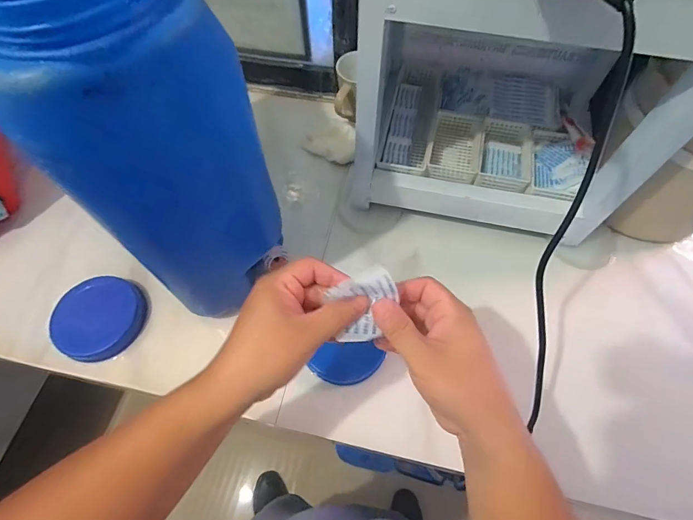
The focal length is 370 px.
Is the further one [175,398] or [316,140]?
[316,140]

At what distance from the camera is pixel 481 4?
0.338 metres

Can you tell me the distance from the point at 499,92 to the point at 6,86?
62.9 cm

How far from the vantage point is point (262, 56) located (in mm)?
683

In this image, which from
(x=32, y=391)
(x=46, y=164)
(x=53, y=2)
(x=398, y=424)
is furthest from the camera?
(x=32, y=391)

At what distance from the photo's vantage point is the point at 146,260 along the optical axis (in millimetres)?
390

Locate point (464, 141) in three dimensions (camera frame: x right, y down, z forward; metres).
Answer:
(0.196, -0.198, 0.625)

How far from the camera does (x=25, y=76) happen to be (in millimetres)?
214

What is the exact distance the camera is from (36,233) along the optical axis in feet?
2.015

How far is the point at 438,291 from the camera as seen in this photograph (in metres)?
0.325

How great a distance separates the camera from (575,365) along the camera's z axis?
510 millimetres

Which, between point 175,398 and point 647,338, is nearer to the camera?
point 175,398

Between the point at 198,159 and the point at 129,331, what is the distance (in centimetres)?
32.6

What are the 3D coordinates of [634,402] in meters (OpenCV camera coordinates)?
(0.379, 0.188, 0.492)

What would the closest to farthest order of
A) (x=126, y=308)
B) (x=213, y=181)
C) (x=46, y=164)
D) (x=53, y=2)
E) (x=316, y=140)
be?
(x=53, y=2), (x=46, y=164), (x=213, y=181), (x=126, y=308), (x=316, y=140)

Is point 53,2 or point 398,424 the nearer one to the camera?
point 53,2

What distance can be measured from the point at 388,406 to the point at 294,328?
0.244 meters

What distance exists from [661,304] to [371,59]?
1.730ft

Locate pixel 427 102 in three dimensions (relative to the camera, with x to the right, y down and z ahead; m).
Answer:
(0.135, -0.264, 0.629)

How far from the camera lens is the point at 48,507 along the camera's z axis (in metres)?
0.261

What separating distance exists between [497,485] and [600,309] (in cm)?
38.6

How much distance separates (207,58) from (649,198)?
22.99 inches

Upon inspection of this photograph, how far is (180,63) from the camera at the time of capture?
0.249m
